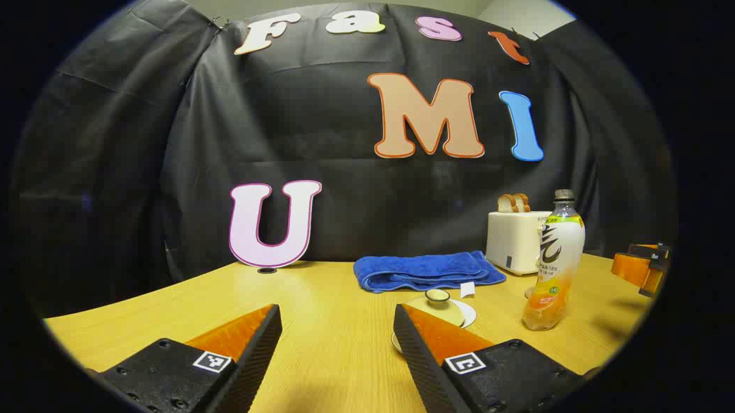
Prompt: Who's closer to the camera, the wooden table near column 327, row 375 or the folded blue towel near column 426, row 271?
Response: The wooden table

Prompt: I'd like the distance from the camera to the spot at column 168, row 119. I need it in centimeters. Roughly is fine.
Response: 51 cm

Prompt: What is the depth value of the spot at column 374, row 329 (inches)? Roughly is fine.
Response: 11 in

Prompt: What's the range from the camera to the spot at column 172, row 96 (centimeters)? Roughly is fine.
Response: 51 cm

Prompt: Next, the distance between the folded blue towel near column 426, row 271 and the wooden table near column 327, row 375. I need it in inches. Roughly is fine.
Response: 14 in

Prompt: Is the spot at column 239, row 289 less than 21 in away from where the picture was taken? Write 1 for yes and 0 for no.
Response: 1

